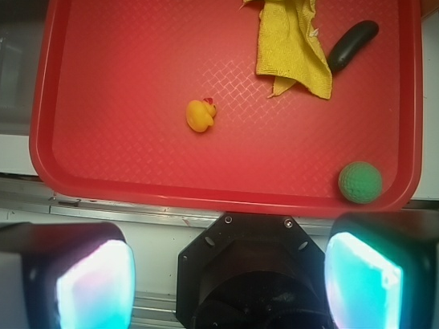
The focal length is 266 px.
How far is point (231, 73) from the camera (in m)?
0.287
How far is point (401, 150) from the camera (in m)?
0.277
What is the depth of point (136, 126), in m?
0.285
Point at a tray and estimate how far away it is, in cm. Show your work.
Position in the image: (139, 40)
Endpoints: (37, 81), (421, 81)
Apparent size = 421 − 37 = 384 px
Actual size ≈ 41.5 cm
Depth = focal length × actual size ÷ apparent size = 266 × 41.5 ÷ 384 = 28.7 cm
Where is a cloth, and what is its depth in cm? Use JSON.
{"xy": [290, 25], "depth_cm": 27.9}
